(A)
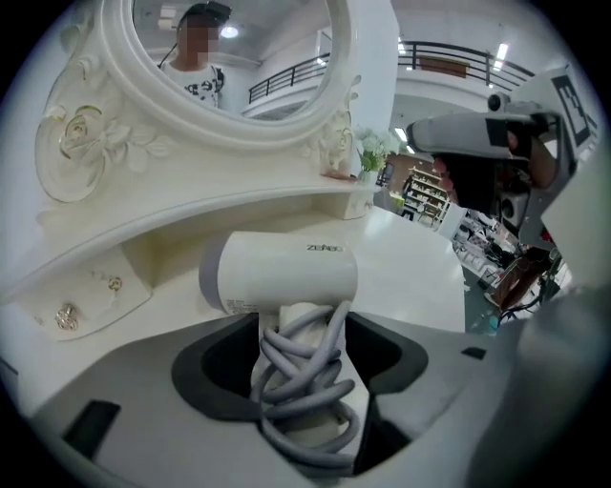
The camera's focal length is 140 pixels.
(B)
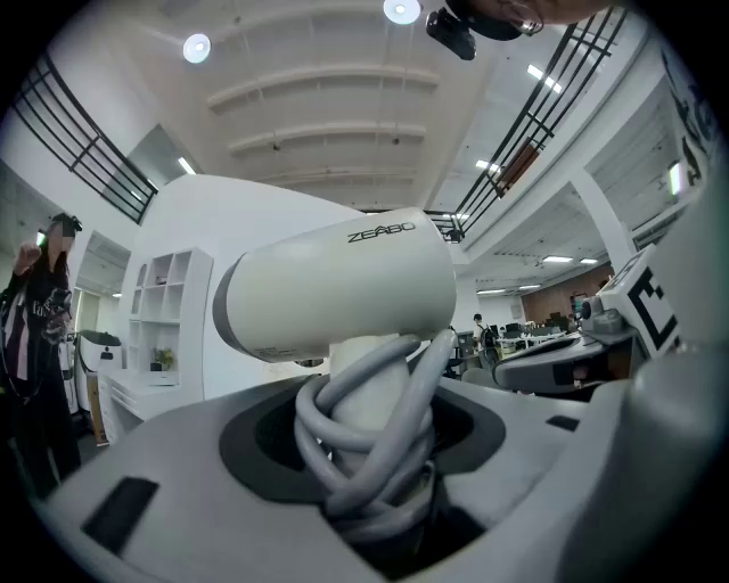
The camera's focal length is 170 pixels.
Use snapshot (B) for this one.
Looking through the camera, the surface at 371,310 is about 9 centimeters away.
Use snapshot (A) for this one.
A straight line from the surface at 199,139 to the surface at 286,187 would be 15 centimeters long.
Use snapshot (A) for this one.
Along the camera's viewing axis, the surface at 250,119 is 18 centimeters out.
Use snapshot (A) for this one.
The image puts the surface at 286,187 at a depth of 19 centimeters.
